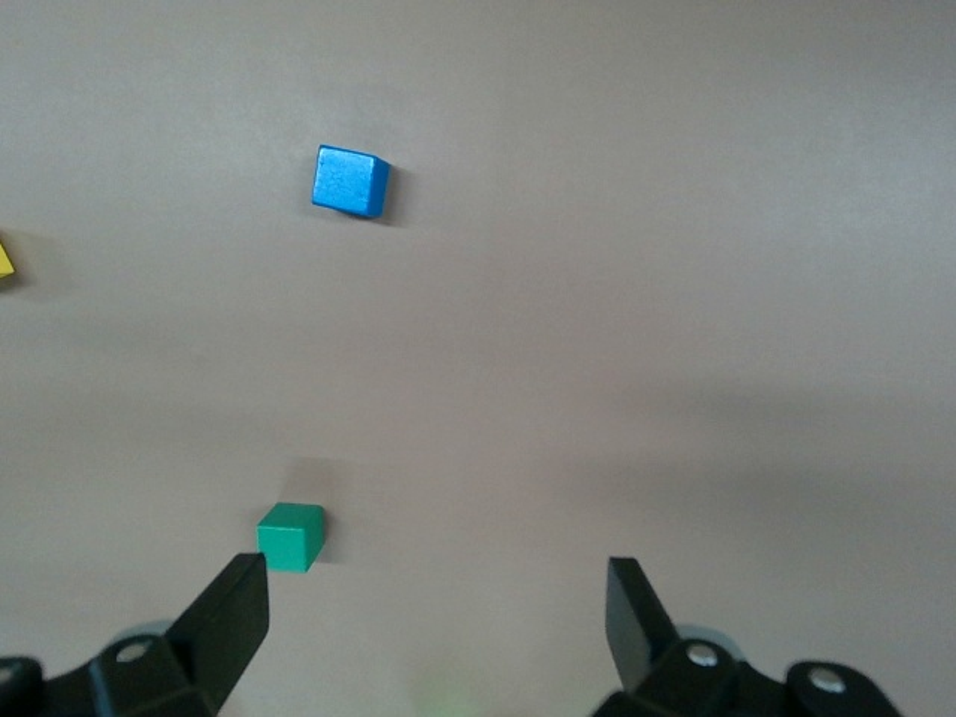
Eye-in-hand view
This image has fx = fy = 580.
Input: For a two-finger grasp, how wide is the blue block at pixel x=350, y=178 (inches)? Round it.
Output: Somewhere near 2 in.
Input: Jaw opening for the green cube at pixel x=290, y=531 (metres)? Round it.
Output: Approximately 0.06 m.
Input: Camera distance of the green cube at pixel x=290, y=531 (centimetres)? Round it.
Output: Estimated at 56 cm.
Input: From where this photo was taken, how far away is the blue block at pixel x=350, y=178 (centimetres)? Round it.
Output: About 48 cm from the camera.
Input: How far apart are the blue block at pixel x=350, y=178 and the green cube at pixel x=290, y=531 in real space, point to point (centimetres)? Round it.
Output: ~33 cm
